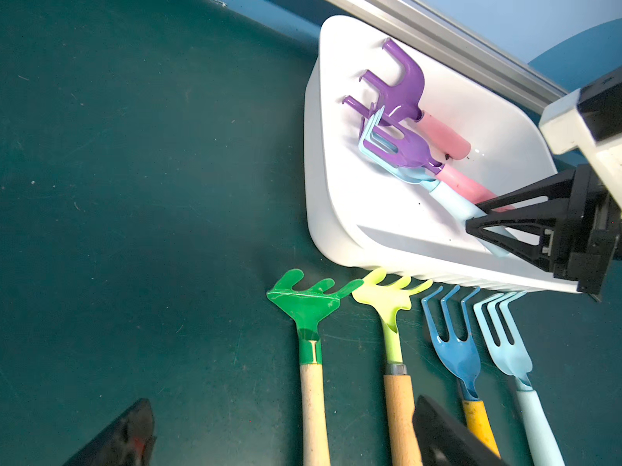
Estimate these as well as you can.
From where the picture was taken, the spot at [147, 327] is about 0.168 metres away.
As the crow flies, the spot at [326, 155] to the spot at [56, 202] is 0.196 metres.
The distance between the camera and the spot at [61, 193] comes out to 0.170 metres.
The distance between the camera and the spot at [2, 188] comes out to 0.155 metres.
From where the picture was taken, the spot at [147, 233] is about 0.187 metres away.
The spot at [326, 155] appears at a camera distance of 0.200 metres.
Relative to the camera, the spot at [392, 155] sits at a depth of 0.295 metres.
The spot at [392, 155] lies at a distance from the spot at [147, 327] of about 0.273 metres.
